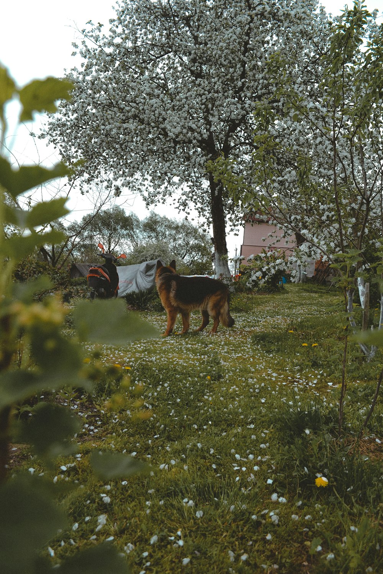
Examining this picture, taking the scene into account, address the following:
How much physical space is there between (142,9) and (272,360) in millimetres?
13075

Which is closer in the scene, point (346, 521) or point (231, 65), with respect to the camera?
point (346, 521)

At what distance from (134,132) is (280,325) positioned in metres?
8.35

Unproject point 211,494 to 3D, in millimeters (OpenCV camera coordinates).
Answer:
(130, 1315, 2031)

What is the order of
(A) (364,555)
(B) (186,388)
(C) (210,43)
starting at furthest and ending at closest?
(C) (210,43) → (B) (186,388) → (A) (364,555)

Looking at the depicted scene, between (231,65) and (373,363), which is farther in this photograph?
(231,65)

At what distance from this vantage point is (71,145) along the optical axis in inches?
491

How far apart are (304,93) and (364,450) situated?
1021cm

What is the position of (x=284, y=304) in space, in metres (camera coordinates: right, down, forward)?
(3.62, 0.68, 12.50)

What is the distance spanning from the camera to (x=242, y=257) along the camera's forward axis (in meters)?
10.5

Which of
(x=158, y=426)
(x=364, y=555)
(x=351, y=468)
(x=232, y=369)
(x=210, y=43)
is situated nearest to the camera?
(x=364, y=555)

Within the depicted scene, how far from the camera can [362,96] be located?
316 cm

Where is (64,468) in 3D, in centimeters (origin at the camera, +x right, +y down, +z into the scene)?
(-89, 127, 224)

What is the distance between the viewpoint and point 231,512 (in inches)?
74.0

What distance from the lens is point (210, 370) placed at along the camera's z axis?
179 inches

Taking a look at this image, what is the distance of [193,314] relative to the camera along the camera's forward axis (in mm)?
10586

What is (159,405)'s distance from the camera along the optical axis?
342 cm

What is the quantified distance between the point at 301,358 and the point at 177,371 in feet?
6.63

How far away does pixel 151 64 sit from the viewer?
38.4 ft

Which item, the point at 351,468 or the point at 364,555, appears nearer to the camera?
the point at 364,555

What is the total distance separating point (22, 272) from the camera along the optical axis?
3.67m

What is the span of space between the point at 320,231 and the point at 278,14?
9245 millimetres

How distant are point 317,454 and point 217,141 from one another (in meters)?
12.2
